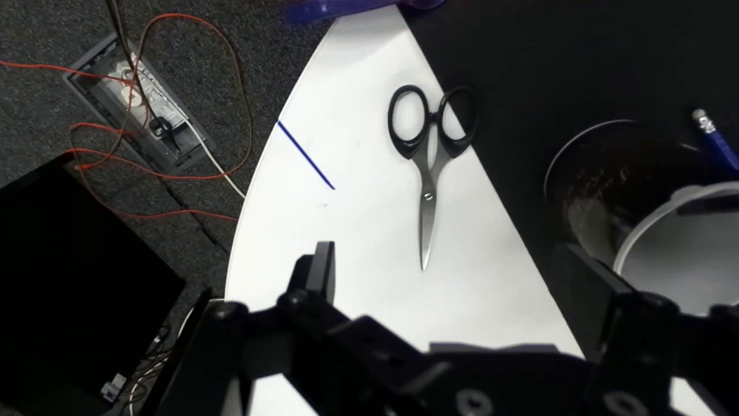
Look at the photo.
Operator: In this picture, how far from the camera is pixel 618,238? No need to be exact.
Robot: 0.21 m.
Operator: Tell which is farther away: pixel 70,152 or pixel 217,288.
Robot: Pixel 217,288.
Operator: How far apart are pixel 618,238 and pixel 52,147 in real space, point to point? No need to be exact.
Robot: 1.29 m.
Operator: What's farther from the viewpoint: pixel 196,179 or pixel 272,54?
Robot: Pixel 196,179.
